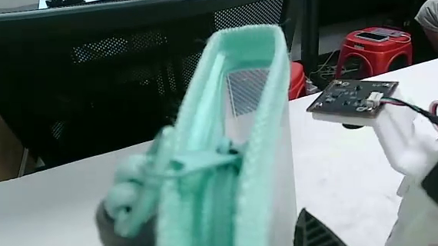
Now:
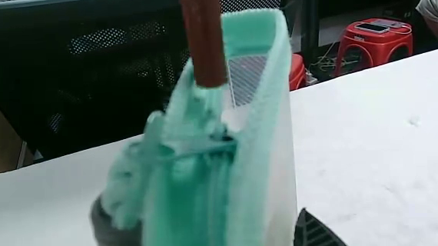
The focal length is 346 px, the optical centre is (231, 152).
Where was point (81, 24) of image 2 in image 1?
[86, 34]
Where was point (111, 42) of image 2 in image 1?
[111, 51]
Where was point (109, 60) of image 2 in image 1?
[112, 69]
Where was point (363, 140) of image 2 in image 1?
[363, 148]
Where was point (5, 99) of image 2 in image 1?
[9, 107]
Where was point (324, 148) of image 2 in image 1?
[324, 156]
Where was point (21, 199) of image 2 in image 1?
[23, 206]
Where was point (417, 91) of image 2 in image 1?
[416, 100]
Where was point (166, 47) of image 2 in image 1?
[168, 56]
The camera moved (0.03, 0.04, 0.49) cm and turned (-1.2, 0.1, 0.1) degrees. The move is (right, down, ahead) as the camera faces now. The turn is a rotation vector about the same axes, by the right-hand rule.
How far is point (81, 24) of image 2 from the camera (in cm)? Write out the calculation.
Match in image 1: (86, 34)
Lens distortion: small
With the camera's turn undone = (86, 34) rotated by (1.2, -0.1, -0.1) degrees = (84, 26)
Parallax in x = 84 - 81 = 3 px, too small to triangulate
Depth ≈ 39.5 cm
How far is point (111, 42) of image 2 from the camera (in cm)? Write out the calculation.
Match in image 1: (111, 51)
Lens distortion: small
With the camera's turn undone = (111, 51) rotated by (1.2, -0.1, -0.1) degrees = (109, 43)
Parallax in x = 109 - 111 = -2 px, too small to triangulate
Depth ≈ 43.8 cm
